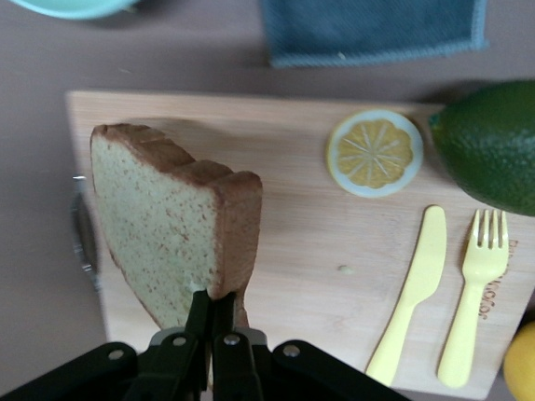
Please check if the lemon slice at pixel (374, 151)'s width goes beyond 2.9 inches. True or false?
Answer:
False.
